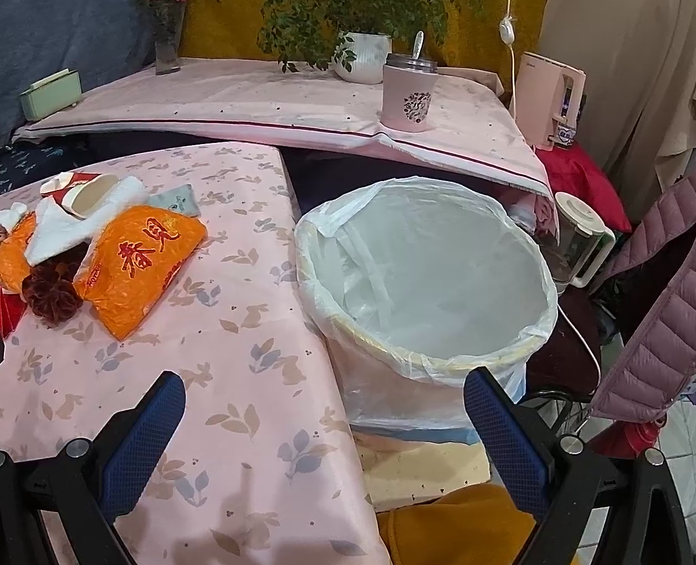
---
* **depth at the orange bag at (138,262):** 241 mm
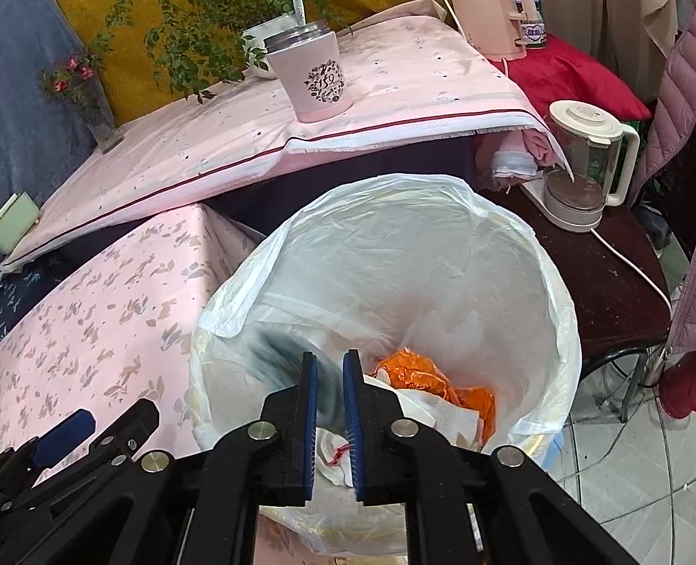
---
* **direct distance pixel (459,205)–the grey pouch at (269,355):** 188 mm
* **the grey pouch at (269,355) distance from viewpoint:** 267 mm
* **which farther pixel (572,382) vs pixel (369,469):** Pixel (572,382)
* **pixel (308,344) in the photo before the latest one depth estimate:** 237 mm
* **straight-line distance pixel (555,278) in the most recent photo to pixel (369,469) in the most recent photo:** 159 mm
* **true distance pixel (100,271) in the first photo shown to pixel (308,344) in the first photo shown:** 179 mm
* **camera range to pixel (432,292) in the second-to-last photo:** 463 mm
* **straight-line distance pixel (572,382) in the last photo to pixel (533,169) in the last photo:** 289 mm
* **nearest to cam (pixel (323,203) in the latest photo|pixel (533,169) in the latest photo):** Pixel (323,203) in the latest photo
